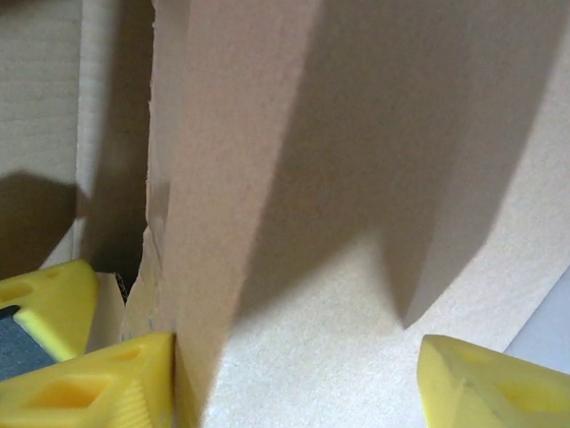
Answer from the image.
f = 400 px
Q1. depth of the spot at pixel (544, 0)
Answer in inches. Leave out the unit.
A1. 2.6

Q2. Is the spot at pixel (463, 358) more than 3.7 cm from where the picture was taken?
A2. yes

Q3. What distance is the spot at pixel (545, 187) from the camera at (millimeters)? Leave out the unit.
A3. 102

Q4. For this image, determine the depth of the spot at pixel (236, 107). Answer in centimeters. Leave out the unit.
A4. 5.8

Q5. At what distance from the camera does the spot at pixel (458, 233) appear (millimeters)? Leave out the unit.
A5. 90

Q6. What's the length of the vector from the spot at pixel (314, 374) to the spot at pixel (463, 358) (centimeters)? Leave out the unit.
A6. 3.1

